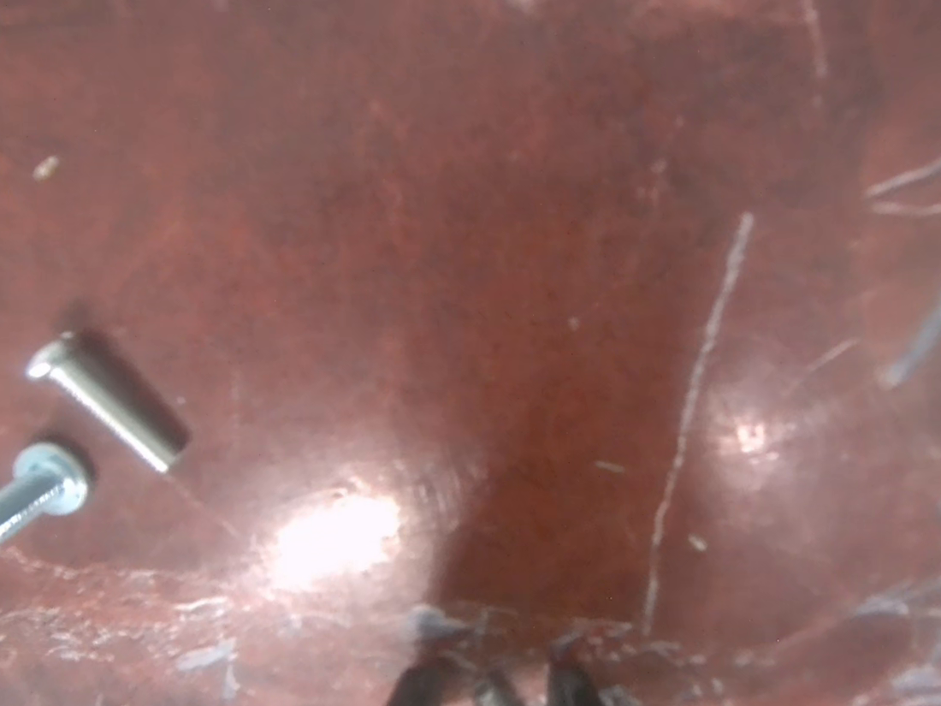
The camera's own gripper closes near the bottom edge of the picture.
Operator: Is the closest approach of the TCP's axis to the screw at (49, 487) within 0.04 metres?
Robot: no
